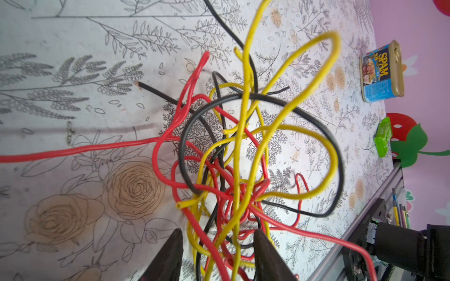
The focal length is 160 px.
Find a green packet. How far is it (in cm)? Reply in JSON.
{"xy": [383, 137], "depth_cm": 35.1}
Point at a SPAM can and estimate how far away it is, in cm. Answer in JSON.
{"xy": [380, 67], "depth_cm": 30.9}
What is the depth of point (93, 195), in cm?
9.8
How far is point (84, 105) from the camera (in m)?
0.098
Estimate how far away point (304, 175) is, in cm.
21.5
